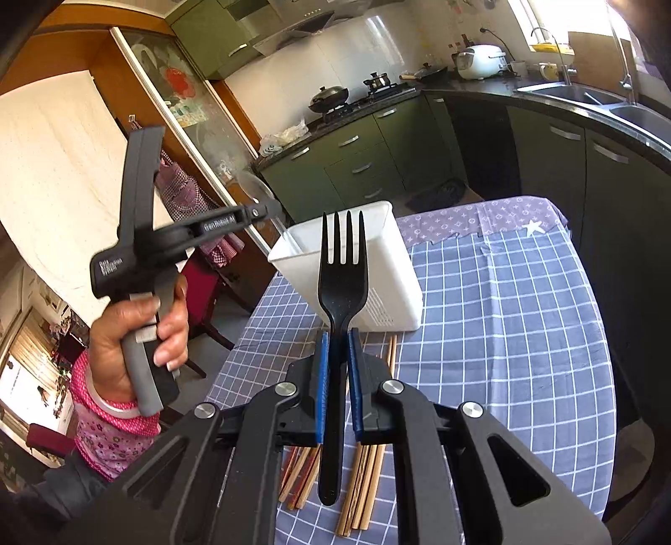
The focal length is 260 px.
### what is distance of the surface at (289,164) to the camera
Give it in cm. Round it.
Close to 167 cm.

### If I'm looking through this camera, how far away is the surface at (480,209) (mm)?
Close to 411 mm.

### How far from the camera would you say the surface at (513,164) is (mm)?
852 mm from the camera.

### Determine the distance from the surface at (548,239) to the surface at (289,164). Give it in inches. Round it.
Just about 66 in.

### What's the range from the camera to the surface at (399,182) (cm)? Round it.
Looks like 180 cm.

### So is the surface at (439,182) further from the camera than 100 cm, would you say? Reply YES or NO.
YES

